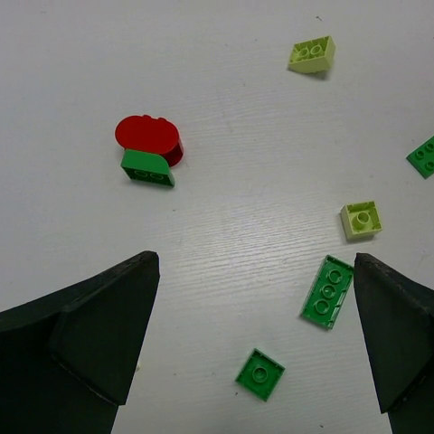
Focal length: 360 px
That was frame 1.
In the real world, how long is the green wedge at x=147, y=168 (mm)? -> 49
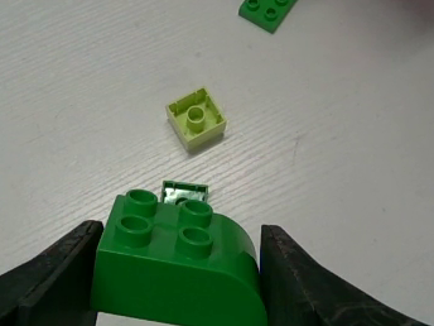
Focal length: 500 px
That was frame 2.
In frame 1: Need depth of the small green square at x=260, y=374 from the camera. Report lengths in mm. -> 311
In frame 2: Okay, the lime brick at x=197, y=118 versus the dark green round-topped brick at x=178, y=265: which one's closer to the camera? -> dark green round-topped brick
